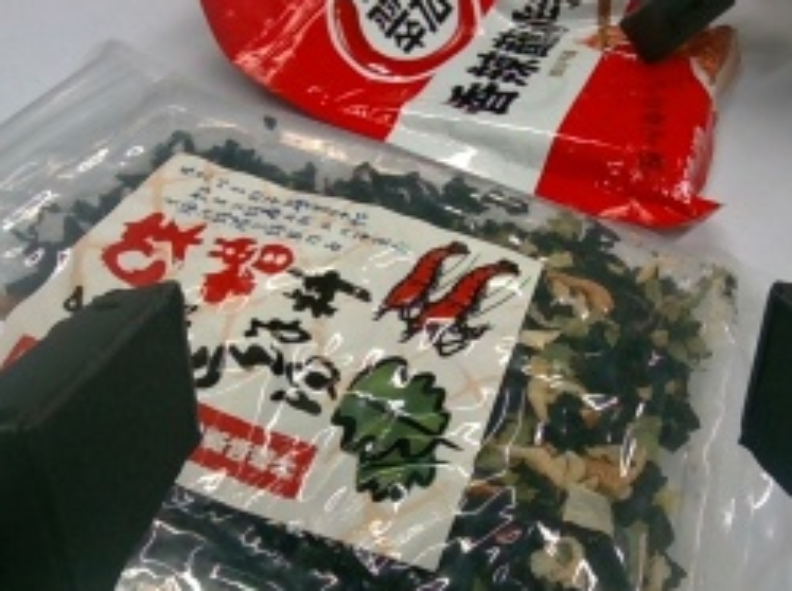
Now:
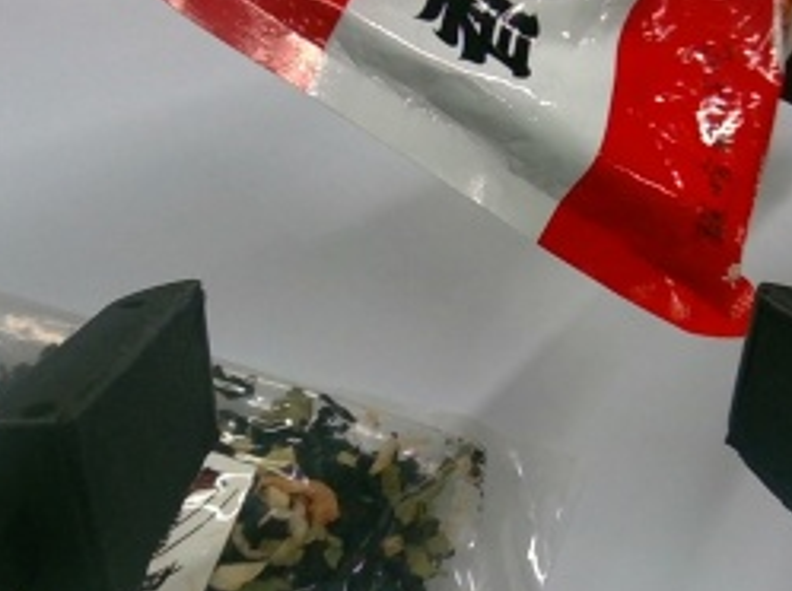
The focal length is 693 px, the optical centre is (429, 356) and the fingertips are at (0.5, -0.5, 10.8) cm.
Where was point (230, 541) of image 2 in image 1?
[528, 315]
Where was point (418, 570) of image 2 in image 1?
[681, 358]
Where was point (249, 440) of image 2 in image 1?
[532, 245]
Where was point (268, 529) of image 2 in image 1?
[557, 309]
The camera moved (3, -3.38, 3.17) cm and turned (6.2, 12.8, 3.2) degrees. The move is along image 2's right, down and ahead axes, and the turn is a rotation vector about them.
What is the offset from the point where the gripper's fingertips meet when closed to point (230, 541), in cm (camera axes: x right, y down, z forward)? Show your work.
Same point in image 1: (528, 315)
Lens distortion: small
With the camera's turn undone = (528, 315) rotated by (-6.2, -12.8, -3.2) degrees = (372, 389)
Disparity in y = 389 − 541 = -152 px
Pixels from centre = 389 − 356 = 33 px
Depth = (focal length × move down − pixels from centre × move ahead) / disparity = (693 × (-3.38) − 33 × 3.17) / (-152) = (-2342.34 − 104.61) / (-152) = -2446.95 / (-152) = 16.1 cm
Right of the camera = (x − centre x) × depth / focal length = (230 − 429) × 16.1 / 693 = -4.6 cm
Down from the camera = (y − centre y) × depth / focal length = (541 − 356) × 16.1 / 693 = 4.3 cm
Offset = (right, down, depth) − fingertips = (-4.6, 4.3, 16.1) − (0.5, -0.5, 10.8) = (-5.1, 4.8, 5.3) cm
Between the fingers? no
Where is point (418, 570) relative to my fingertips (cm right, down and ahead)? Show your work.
Same point in image 1: (681, 358)
Lens distortion: small
With the camera's turn undone = (681, 358) rotated by (-6.2, -12.8, -3.2) degrees = (519, 422)
Disparity in y = 422 − 570 = -148 px
Pixels from centre = 422 − 356 = 66 px
Depth = (focal length × move down − pixels from centre × move ahead) / disparity = (693 × (-3.38) − 66 × 3.17) / (-148) = (-2342.34 − 209.22) / (-148) = -2551.56 / (-148) = 17.2 cm
Right of the camera = (x − centre x) × depth / focal length = (418 − 429) × 17.2 / 693 = -0.3 cm
Down from the camera = (y − centre y) × depth / focal length = (570 − 356) × 17.2 / 693 = 5.3 cm
Offset = (right, down, depth) − fingertips = (-0.3, 5.3, 17.2) − (0.5, -0.5, 10.8) = (-0.8, 5.8, 6.4) cm
Between the fingers? no
